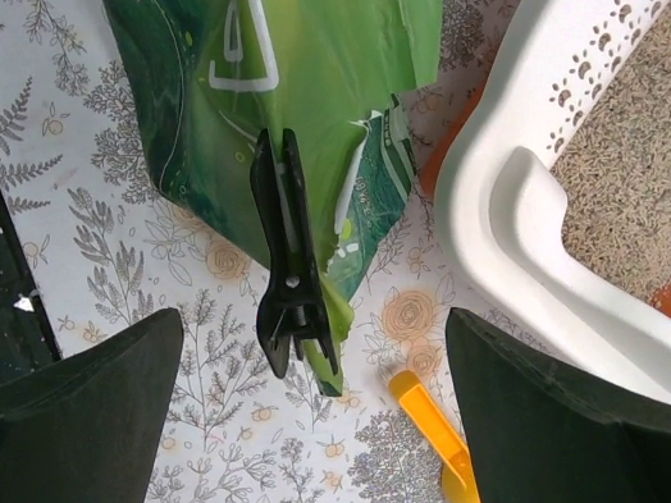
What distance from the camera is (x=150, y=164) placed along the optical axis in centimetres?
22.7

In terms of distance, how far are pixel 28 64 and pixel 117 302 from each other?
144mm

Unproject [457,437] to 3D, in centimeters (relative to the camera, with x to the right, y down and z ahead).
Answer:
(9.5, 14.4, 39.2)

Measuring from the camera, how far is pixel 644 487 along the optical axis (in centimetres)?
6.0

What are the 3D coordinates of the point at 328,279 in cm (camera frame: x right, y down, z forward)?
(-0.3, 1.2, 20.8)

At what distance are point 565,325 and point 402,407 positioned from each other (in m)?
0.138

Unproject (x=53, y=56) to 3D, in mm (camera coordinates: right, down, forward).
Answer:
(-154, -106, 267)

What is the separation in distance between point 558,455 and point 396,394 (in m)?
0.288

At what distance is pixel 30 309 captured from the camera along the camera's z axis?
299 mm

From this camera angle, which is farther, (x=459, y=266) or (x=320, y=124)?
(x=459, y=266)

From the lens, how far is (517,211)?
0.752ft

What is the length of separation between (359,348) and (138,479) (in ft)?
0.876

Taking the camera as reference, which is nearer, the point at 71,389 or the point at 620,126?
the point at 71,389

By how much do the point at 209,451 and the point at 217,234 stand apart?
0.160 meters

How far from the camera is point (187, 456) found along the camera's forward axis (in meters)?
0.354

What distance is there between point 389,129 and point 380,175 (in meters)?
0.024

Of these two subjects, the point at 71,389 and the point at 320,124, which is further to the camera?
the point at 320,124

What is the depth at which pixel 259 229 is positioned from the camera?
0.175 meters

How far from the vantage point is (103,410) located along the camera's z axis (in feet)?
0.305

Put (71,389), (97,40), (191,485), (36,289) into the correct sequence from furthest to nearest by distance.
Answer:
(191,485)
(36,289)
(97,40)
(71,389)

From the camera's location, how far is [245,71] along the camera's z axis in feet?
0.409

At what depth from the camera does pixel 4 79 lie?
0.263m

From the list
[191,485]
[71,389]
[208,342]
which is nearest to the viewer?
[71,389]
